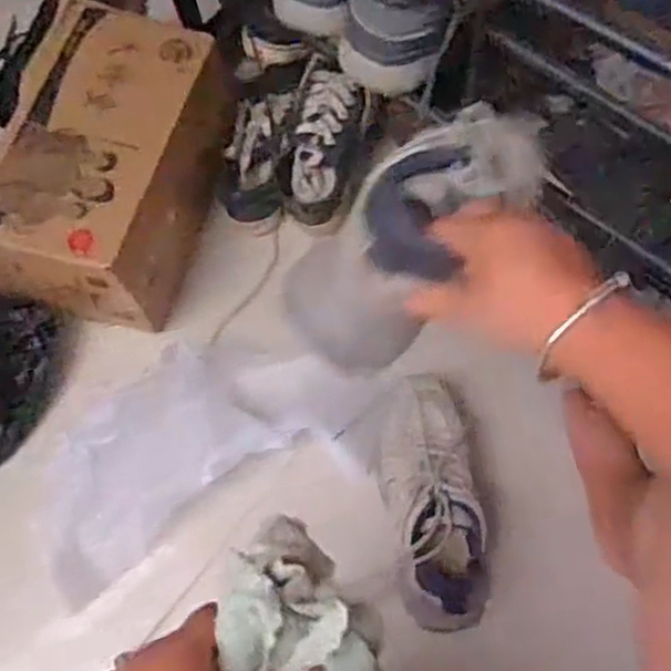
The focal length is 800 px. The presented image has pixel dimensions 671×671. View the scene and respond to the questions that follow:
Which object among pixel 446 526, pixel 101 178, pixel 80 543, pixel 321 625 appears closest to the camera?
pixel 321 625

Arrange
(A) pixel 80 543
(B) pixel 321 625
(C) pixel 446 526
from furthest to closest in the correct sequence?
(A) pixel 80 543 → (C) pixel 446 526 → (B) pixel 321 625

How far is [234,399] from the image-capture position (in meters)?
0.932

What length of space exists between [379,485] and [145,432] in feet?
0.933

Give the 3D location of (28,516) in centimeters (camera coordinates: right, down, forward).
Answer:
(-34.0, 20.6, 94.5)

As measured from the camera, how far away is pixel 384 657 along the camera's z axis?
2.791ft

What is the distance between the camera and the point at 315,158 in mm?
928

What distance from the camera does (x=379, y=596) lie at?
857 millimetres

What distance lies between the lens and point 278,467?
2.960 feet

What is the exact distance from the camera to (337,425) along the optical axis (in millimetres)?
889

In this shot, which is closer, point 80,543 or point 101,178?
point 101,178

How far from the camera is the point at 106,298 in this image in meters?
0.889

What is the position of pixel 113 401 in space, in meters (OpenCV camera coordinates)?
(-0.252, 0.079, 0.965)

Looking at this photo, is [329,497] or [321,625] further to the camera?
[329,497]

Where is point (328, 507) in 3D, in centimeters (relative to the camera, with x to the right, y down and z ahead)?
(-0.5, 19.1, 88.2)

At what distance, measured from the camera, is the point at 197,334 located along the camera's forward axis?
95.7 cm

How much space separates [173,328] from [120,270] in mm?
118

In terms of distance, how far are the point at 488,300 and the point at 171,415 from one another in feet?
1.884

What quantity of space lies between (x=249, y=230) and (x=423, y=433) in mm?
337

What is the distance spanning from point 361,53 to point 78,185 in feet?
1.034

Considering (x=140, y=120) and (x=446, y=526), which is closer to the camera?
(x=446, y=526)

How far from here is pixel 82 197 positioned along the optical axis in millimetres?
842

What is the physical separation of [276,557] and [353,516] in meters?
0.456
